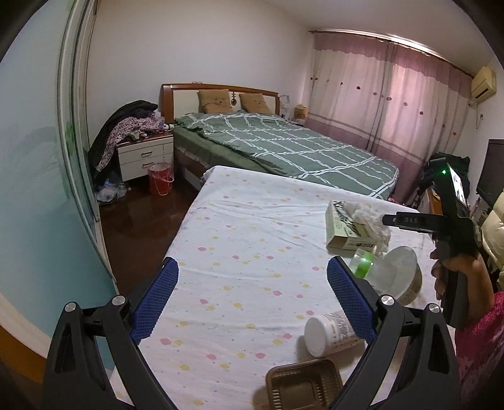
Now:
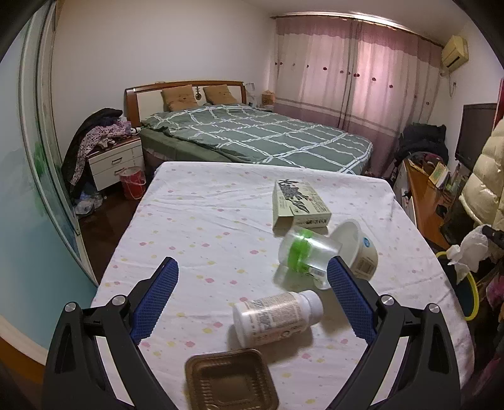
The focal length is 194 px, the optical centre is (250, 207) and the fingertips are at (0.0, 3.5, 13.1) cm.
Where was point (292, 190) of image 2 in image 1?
[346, 212]
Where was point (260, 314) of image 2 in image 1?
[340, 326]
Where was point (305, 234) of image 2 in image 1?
[368, 257]
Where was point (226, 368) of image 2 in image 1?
[297, 377]
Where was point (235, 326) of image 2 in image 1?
[306, 337]
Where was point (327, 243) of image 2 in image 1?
[384, 267]
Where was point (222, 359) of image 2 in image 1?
[299, 368]
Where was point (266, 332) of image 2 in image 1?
[343, 341]
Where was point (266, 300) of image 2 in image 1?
[341, 313]
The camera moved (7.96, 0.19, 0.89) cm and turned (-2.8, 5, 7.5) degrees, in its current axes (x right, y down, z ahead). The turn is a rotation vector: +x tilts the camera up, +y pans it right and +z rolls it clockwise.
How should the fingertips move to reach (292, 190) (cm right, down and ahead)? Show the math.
In image 1: (346, 212)
Lens distortion: too large to triangulate
Depth ≈ 36.5 cm
Right of the camera ≈ 8.1 cm
Down from the camera ≈ -3.3 cm
From the fingertips = (right, down, depth) - fingertips = (8.1, -3.3, 36.5) - (0.0, 3.5, 13.1) = (8.1, -6.8, 23.4) cm
Would closing now pinch that exact spot? no
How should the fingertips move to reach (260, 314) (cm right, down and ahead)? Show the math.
In image 1: (340, 326)
Lens distortion: too large to triangulate
Depth ≈ 15.3 cm
Right of the camera ≈ 0.9 cm
Down from the camera ≈ 9.4 cm
From the fingertips = (right, down, depth) - fingertips = (0.9, 9.4, 15.3) - (0.0, 3.5, 13.1) = (0.9, 5.9, 2.2) cm
Would closing now pinch that exact spot? no
